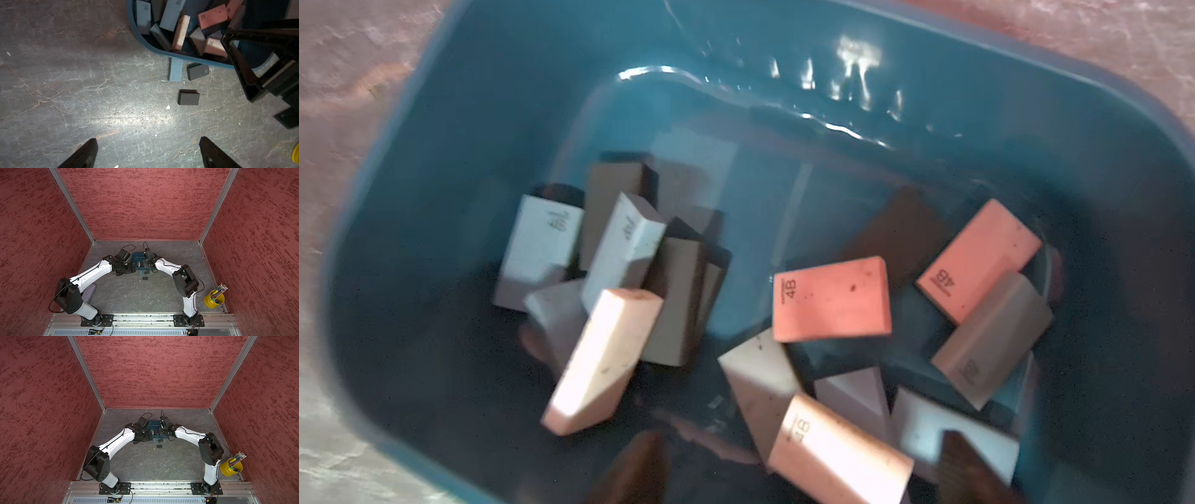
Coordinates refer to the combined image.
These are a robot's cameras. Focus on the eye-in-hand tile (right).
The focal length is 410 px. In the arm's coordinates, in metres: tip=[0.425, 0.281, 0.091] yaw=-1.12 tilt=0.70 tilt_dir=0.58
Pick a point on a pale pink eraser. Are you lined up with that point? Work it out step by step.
Pale pink eraser: at (840, 466)
Where the gripper would land if lowered straight down: (818, 414)
Offset right in the image ≈ 0.007 m
Offset up in the image ≈ -0.015 m
Image right, in the arm's axes = (cos(yaw), sin(yaw)) = (cos(-1.12), sin(-1.12)) = (0.436, -0.900)
Image up, in the arm's axes = (-sin(yaw), cos(yaw)) = (0.900, 0.436)
Move = offset right × image right + offset up × image up = 0.007 × (0.436, -0.900) + (-0.015) × (0.900, 0.436) = (-0.010, -0.013) m
New position = tip + move = (0.425, 0.281) + (-0.010, -0.013) = (0.415, 0.268) m
Length of the move = √((-0.010)² + (-0.013)²) = 0.016 m
Lined up (within 0.02 m)? 0.016 < 0.02, so yes
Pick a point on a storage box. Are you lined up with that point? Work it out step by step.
Storage box: at (476, 75)
Where the gripper would land if lowered straight down: (818, 414)
Offset right in the image ≈ -0.120 m
Offset up in the image ≈ 0.108 m
Image right, in the arm's axes = (cos(yaw), sin(yaw)) = (cos(-1.12), sin(-1.12)) = (0.436, -0.900)
Image up, in the arm's axes = (-sin(yaw), cos(yaw)) = (0.900, 0.436)
Move = offset right × image right + offset up × image up = -0.120 × (0.436, -0.900) + 0.108 × (0.900, 0.436) = (0.045, 0.155) m
New position = tip + move = (0.425, 0.281) + (0.045, 0.155) = (0.470, 0.436) m
Length of the move = √(0.045² + 0.155²) = 0.161 m
Lined up (within 0.02 m)? 0.161 ≥ 0.02, so no
